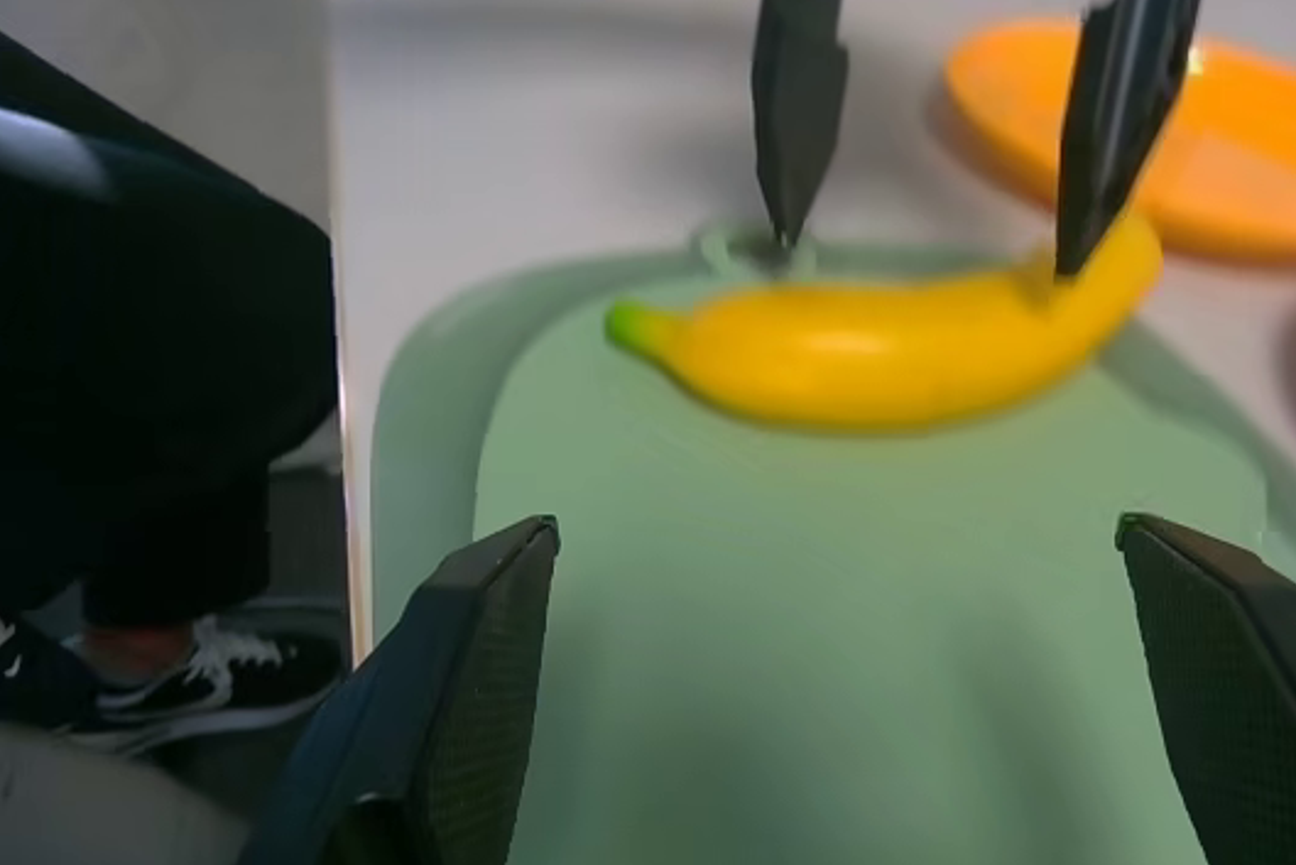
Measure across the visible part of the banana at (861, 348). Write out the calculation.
Real span ≈ 12.5 cm
Endpoints: (677, 381), (1141, 300)
Apparent span = √((1141 - 677)² + (381 - 300)²) = 471 px
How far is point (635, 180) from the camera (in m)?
0.32
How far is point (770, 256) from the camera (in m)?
0.29
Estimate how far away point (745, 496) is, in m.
0.22
